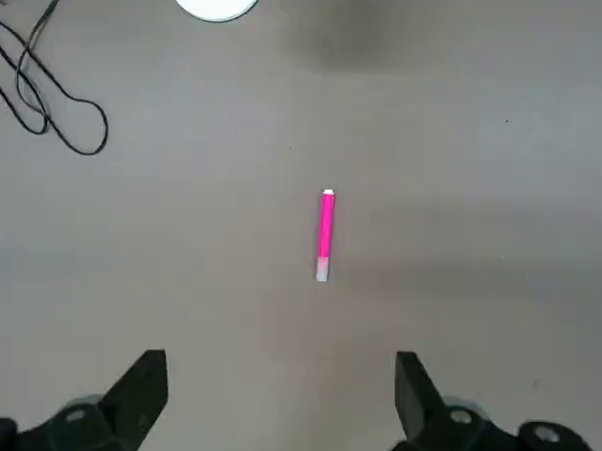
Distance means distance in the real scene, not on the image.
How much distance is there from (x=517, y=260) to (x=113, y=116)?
620mm

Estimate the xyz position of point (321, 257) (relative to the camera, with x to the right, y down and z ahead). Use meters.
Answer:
(0.029, 0.047, 0.568)

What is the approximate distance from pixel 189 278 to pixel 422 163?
381mm

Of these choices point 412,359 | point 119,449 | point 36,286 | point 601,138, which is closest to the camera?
point 119,449

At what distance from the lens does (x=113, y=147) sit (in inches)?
22.26

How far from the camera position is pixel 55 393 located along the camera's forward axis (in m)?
0.631

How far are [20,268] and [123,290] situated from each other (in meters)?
0.164

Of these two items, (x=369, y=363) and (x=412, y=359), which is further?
(x=369, y=363)

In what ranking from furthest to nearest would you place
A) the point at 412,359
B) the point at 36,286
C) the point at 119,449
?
the point at 36,286, the point at 412,359, the point at 119,449

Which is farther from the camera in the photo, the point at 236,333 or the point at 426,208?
the point at 236,333

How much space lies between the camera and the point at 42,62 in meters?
0.553

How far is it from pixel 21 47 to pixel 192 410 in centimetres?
59.5

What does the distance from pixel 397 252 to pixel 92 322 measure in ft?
1.583

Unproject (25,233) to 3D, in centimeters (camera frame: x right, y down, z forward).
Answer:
(-41.9, 1.2, 59.1)

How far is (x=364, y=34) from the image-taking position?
525mm

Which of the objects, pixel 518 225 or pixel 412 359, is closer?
pixel 412 359

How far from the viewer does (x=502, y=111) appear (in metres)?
0.532

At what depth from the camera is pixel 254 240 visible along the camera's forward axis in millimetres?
576

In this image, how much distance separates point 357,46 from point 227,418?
59.5cm

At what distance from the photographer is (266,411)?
618mm

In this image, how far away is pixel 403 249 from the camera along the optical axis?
1.861ft

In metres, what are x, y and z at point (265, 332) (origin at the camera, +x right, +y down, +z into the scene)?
(-0.054, 0.165, 0.597)

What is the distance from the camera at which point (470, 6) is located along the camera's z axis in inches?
20.20
